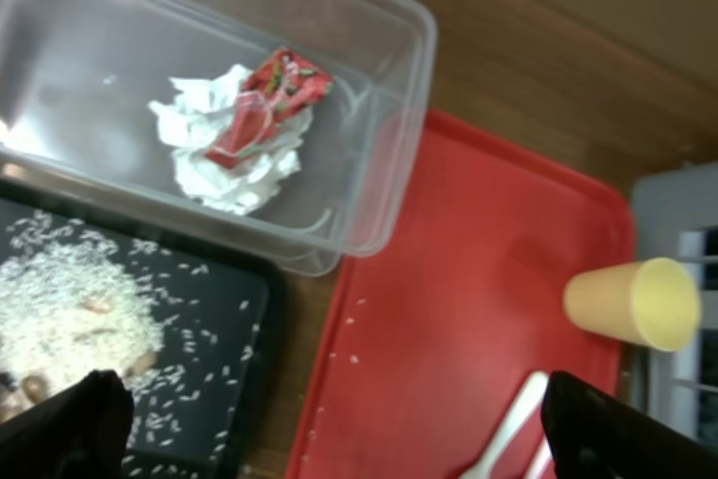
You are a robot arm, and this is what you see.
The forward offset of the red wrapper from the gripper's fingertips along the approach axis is 30.0 centimeters.
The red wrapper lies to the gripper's left.
